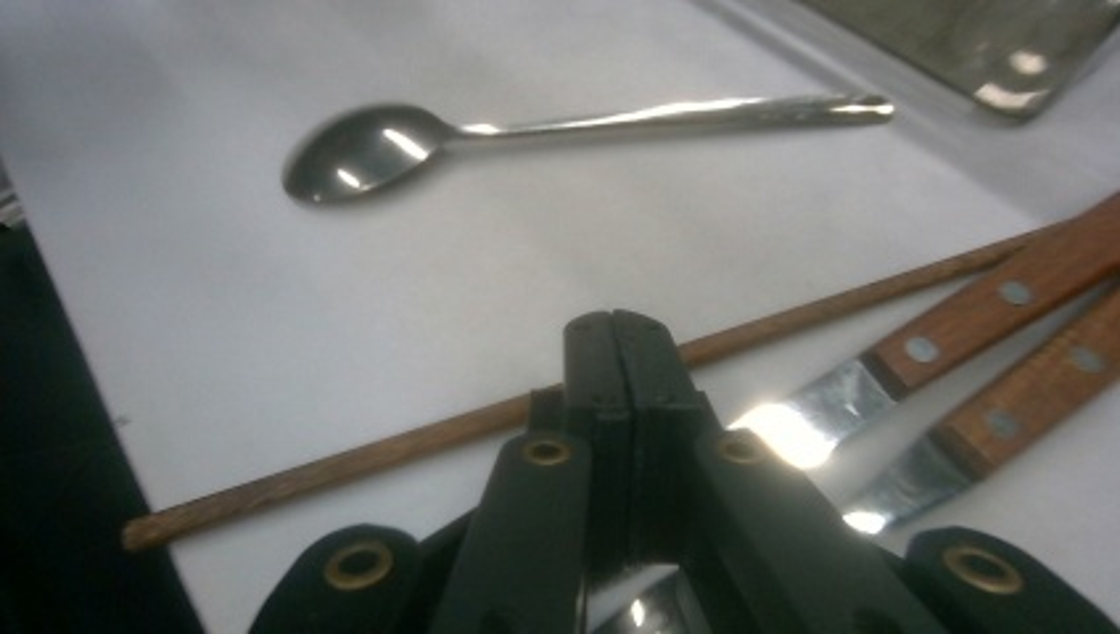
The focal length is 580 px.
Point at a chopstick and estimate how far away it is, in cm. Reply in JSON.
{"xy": [397, 450], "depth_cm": 12.9}
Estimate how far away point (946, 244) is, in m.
0.149
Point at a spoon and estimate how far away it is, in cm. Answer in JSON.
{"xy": [376, 146], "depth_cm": 17.4}
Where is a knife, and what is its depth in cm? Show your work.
Location: (804, 423)
Endpoints: (925, 312), (958, 367)
Size in the image = √((958 - 925)² + (367 - 312)²) = 64 px
True size ≈ 1.3 cm
Distance from the camera = focal length · true size / size in the image = 580 · 1.3 / 64 = 11.8 cm
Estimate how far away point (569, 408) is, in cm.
7.9
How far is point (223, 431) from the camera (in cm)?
13.5
